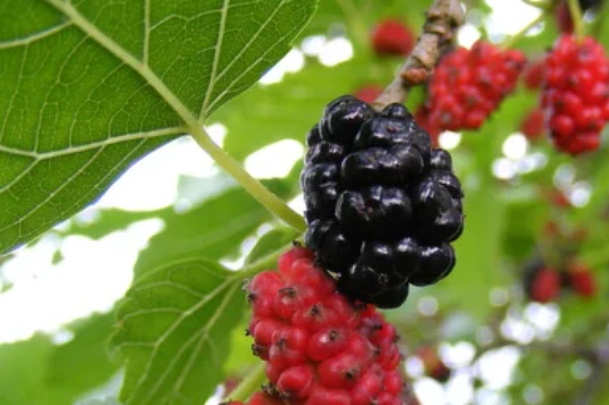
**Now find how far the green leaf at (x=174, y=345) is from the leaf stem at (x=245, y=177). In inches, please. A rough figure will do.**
1 inch

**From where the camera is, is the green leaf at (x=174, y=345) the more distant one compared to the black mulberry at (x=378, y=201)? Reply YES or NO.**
YES

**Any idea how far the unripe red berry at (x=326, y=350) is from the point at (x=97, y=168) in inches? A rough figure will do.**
1 inch

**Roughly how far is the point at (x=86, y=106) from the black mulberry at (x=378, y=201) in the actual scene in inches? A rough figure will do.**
1 inch

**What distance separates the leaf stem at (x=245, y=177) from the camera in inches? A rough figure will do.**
5 inches

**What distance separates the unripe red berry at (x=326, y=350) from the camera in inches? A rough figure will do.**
4 inches

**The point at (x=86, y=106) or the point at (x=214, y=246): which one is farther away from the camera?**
The point at (x=214, y=246)

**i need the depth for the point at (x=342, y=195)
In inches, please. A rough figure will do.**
5 inches

